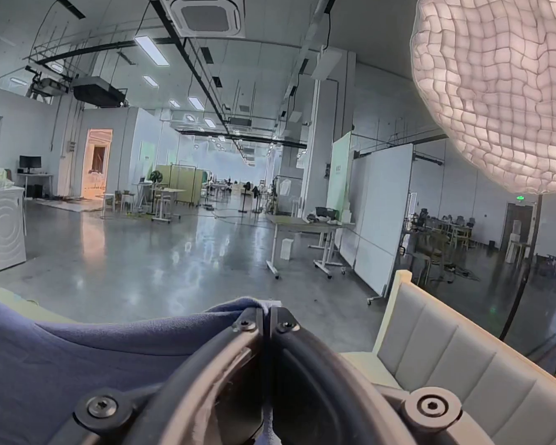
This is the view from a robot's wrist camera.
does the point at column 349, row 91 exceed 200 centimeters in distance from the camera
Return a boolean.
True
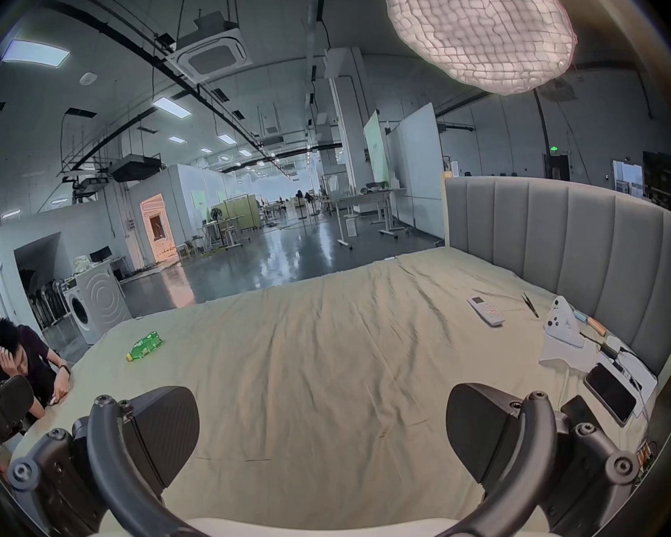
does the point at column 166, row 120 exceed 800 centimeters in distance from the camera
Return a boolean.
False
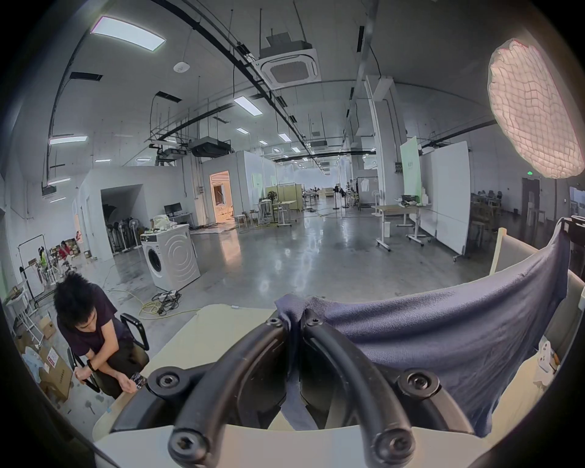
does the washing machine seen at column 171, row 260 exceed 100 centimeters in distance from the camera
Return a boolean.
True
